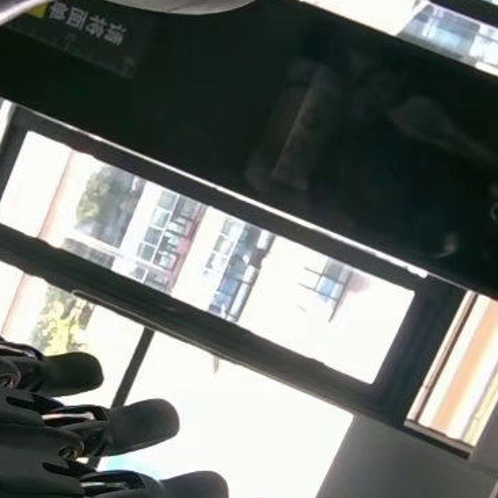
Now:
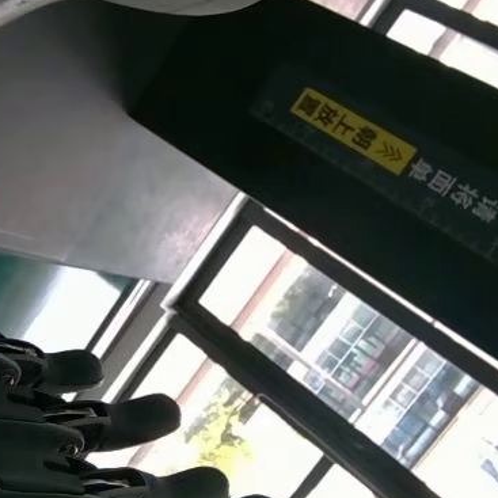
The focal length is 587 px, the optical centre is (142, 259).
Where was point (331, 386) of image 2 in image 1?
[155, 271]
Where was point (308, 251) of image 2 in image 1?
[103, 152]
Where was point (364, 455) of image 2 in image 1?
[195, 323]
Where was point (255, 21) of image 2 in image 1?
out of view
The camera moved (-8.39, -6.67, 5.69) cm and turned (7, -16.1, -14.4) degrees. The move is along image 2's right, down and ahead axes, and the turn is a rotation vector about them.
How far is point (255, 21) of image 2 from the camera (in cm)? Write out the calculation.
Match in image 1: out of view, so can't triangulate
Depth ≈ 49.3 cm
